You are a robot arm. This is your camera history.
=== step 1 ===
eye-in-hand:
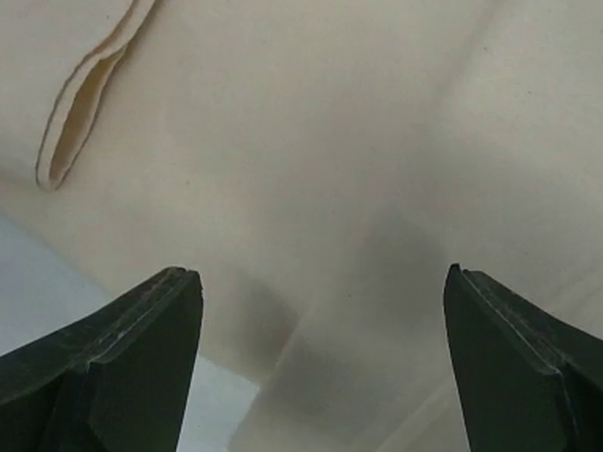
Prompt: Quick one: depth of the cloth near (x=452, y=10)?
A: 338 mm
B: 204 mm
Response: B

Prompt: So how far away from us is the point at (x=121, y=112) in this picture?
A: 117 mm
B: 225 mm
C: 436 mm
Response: B

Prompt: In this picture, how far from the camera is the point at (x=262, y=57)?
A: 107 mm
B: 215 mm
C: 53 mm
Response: B

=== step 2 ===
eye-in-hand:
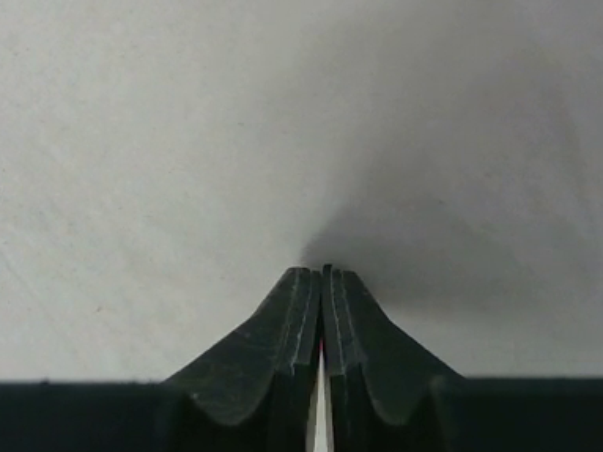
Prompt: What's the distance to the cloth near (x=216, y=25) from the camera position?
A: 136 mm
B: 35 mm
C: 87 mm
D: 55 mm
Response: A

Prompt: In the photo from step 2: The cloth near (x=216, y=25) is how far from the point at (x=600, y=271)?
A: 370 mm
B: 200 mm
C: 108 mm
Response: C

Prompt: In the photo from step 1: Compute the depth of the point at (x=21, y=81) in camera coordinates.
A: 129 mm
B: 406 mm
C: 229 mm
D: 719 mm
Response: C

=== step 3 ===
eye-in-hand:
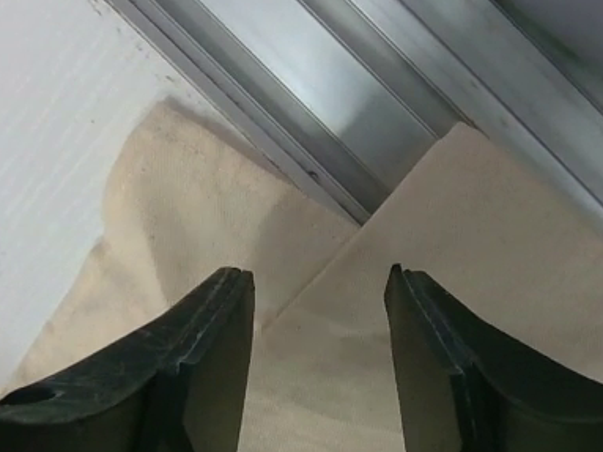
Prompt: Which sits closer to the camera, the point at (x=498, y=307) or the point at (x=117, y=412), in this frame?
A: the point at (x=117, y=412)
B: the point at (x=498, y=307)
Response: A

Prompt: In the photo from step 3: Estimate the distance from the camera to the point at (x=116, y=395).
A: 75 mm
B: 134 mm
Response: A

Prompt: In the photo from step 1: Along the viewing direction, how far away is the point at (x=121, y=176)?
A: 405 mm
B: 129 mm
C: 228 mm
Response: C

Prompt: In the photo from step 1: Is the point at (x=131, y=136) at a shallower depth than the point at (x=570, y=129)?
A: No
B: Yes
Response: A

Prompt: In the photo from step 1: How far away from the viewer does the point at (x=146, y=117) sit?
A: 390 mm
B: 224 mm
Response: B

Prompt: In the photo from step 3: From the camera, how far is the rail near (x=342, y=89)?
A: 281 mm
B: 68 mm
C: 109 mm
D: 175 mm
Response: D

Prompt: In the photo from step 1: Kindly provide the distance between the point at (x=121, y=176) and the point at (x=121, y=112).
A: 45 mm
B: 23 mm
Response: B

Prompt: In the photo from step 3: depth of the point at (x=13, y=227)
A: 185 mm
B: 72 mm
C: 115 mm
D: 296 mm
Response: A

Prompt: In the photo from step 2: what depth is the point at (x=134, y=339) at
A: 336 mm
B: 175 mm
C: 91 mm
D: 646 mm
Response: B

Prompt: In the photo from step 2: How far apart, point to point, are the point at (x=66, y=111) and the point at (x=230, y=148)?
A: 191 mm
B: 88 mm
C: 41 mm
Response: C

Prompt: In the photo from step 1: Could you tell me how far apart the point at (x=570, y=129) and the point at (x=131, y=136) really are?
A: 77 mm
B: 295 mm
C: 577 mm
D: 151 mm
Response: D

